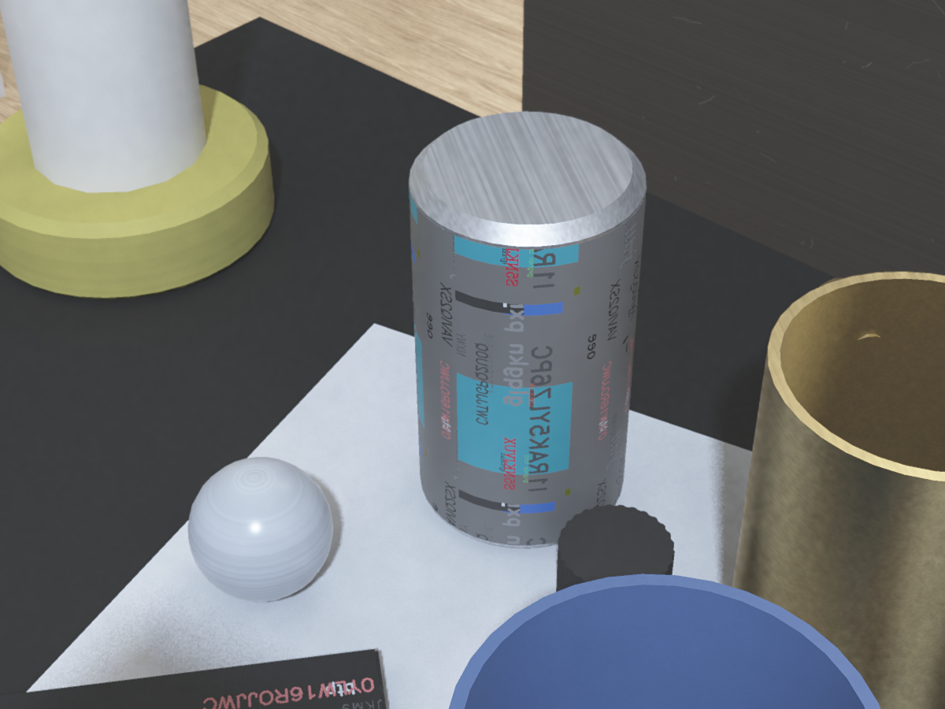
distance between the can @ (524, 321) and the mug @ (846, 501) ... 10.6 centimetres
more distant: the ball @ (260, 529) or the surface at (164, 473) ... the surface at (164, 473)
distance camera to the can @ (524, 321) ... 42.0 centimetres
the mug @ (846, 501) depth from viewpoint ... 35.7 centimetres
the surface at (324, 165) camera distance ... 65.7 centimetres
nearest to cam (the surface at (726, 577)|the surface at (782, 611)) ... the surface at (782, 611)
